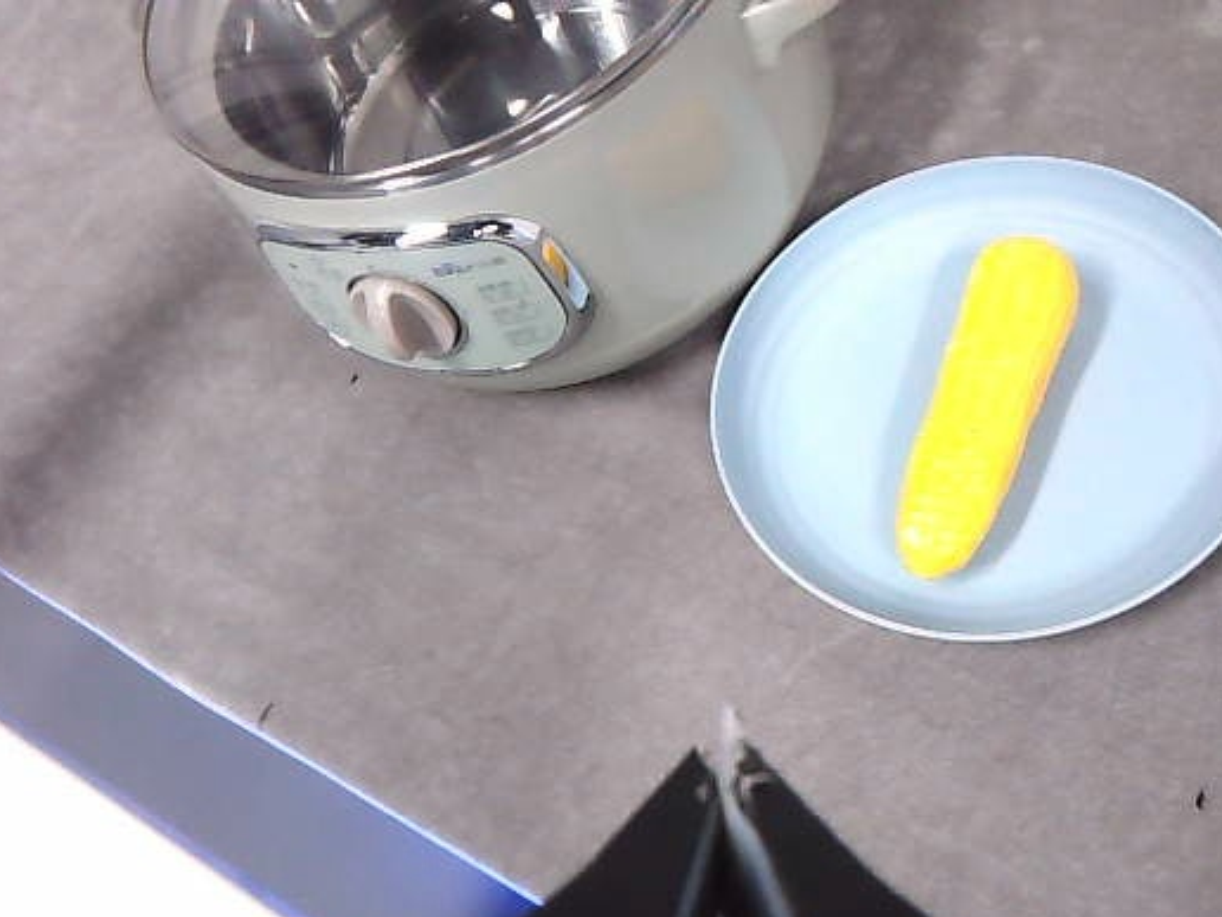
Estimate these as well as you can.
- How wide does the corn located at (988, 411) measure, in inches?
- Roughly 1.4in.
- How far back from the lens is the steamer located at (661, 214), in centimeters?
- Roughly 37.6cm.
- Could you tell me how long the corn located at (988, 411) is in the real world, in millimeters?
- Roughly 129mm.
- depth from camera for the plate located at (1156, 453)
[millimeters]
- Roughly 378mm.
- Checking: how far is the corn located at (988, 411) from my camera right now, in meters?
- Roughly 0.363m.
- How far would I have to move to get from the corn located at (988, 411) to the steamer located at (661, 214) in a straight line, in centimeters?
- Roughly 13.3cm.
